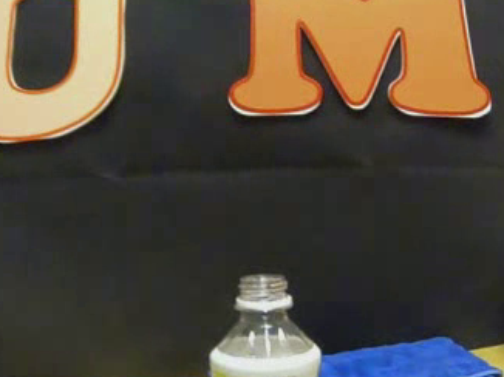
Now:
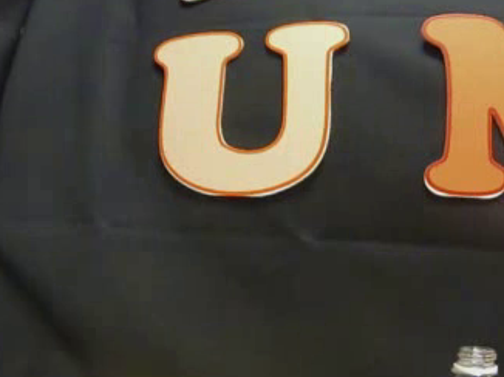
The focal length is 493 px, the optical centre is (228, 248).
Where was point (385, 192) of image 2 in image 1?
[190, 118]
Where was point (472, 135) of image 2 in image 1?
[279, 49]
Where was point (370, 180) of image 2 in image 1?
[173, 107]
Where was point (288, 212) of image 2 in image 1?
[88, 151]
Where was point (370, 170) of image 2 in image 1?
[172, 97]
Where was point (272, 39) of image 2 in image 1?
out of view
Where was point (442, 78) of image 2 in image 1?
out of view
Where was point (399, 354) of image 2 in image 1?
[226, 291]
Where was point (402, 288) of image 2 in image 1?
[217, 220]
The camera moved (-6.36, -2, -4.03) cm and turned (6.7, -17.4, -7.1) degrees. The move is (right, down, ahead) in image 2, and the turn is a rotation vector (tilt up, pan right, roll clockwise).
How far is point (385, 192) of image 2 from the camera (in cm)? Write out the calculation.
Match in image 1: (190, 118)
Lens distortion: too large to triangulate
Depth ≈ 64.9 cm
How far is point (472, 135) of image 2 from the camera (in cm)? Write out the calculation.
Match in image 1: (279, 49)
Lens distortion: too large to triangulate
Depth ≈ 61.0 cm
